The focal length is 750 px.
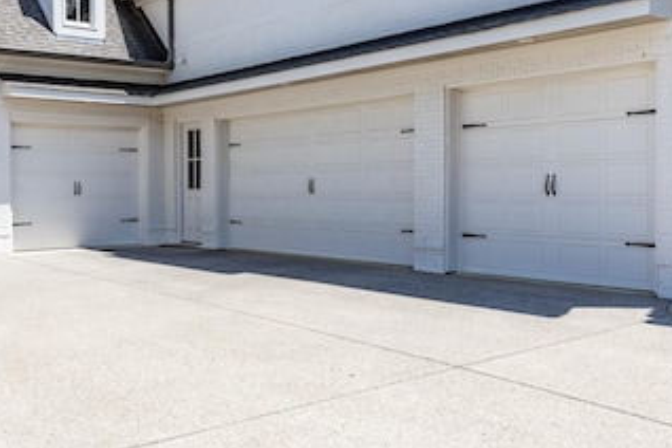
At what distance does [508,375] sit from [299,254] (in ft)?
25.5

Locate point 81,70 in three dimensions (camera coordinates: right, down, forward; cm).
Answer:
(-482, -290, 1359)

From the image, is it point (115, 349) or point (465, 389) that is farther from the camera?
point (115, 349)

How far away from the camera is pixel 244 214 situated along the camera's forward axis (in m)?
13.9

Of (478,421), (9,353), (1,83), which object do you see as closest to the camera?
(478,421)

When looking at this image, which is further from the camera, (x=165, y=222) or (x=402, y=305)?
(x=165, y=222)

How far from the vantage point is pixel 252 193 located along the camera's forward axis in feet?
44.8

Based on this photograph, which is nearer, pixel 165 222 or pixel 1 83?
pixel 1 83

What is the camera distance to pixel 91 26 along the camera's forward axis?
45.8 ft

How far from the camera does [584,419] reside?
4.37 m

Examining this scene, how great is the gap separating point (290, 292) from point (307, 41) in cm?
513

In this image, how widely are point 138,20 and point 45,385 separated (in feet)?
40.0

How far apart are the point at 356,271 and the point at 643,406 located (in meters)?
6.15

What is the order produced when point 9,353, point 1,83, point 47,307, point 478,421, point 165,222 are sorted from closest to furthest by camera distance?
point 478,421
point 9,353
point 47,307
point 1,83
point 165,222

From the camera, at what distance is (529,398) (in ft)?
15.6

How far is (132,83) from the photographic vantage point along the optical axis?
47.4ft

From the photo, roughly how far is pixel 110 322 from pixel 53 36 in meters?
8.43

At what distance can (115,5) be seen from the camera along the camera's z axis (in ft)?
50.2

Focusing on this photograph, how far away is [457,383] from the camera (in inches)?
197

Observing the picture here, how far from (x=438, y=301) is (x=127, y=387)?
4.09m

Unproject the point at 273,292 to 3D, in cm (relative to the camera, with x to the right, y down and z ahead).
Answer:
(-74, 79, 863)

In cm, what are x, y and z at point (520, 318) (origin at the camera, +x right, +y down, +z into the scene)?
(169, 86, 720)

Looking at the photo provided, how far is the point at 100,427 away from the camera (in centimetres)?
404
